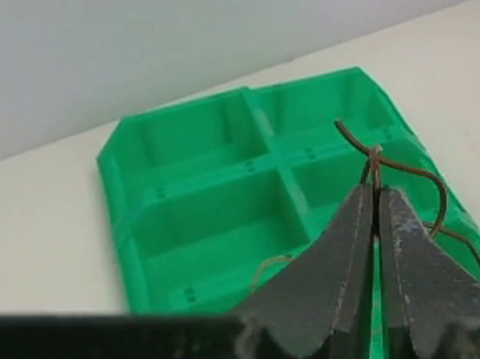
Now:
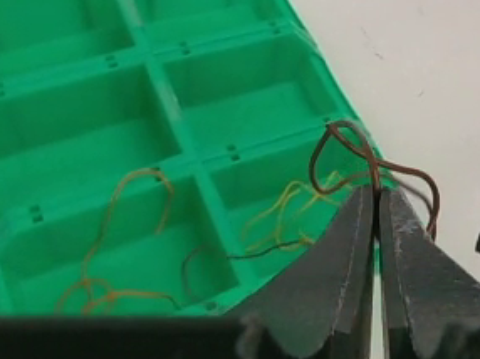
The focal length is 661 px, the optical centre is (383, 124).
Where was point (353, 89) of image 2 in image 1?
[460, 187]
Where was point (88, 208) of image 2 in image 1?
[232, 290]
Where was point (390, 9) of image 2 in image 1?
out of view
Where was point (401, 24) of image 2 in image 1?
out of view
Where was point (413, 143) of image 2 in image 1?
out of view
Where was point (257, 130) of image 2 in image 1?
hidden
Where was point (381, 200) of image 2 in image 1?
on the gripper
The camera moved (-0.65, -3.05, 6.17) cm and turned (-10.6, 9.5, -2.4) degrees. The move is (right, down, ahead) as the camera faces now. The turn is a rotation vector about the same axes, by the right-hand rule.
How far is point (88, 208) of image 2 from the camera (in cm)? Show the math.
Same point in image 1: (232, 290)
Lens distortion: small
With the camera's turn undone = (232, 290) rotated by (10.6, -9.5, 2.4) degrees = (112, 161)
Parallax in y = 161 - 208 = -47 px
Pixels from centre = 161 - 124 = 37 px
Depth = (focal length * move down - pixels from centre * move ahead) / parallax = (661 * (-3.05) - 37 * 6.17) / (-47) = (-2016.05 - 228.29) / (-47) = -2244.34 / (-47) = 47.8 cm
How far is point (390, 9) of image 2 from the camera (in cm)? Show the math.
Same point in image 1: out of view, so can't triangulate
Estimated depth: about 80.8 cm
